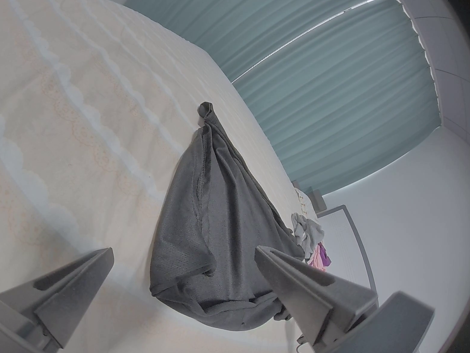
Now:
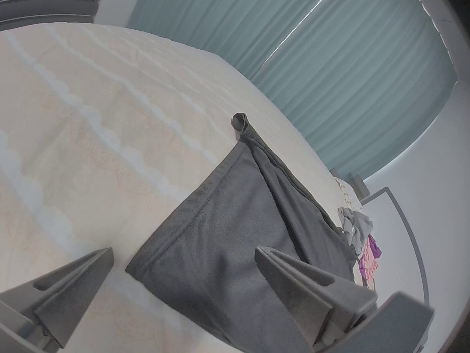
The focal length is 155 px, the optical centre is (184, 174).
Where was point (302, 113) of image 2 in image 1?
[275, 122]
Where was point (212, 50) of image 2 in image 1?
[202, 46]
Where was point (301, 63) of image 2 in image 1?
[284, 76]
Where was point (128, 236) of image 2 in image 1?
[69, 177]
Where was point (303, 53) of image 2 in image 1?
[288, 68]
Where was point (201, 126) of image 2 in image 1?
[165, 105]
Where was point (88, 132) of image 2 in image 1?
[56, 85]
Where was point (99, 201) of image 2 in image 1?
[51, 143]
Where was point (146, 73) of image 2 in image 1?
[126, 48]
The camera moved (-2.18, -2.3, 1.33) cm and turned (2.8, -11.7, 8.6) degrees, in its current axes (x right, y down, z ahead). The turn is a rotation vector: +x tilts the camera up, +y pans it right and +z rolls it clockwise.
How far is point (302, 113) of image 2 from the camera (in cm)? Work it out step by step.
Same point in image 1: (275, 122)
Lens distortion: too large to triangulate
Depth by eye: about 121.2 cm
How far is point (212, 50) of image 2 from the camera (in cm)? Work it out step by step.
Same point in image 1: (202, 46)
Lens distortion: too large to triangulate
Depth by eye: about 127.1 cm
